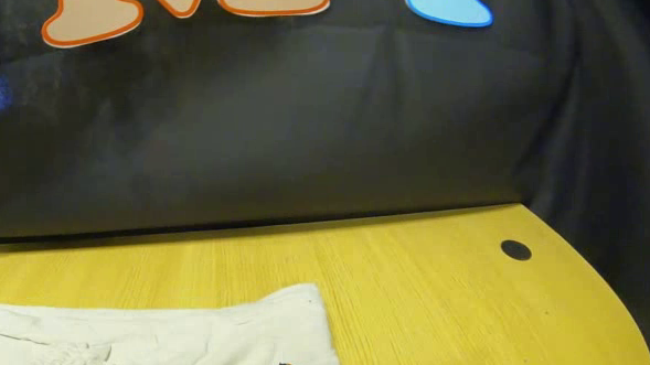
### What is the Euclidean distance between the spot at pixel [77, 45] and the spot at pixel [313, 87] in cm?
29.7 cm

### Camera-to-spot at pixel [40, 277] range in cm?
36.3 cm

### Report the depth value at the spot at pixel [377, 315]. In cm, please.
38.4 cm

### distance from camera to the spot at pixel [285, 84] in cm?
42.9 cm

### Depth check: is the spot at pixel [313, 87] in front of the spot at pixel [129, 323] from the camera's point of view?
no

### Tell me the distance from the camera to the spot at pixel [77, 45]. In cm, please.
32.1 cm

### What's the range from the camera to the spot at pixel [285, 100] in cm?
44.0 cm

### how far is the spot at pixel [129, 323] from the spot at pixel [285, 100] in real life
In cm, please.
36.1 cm

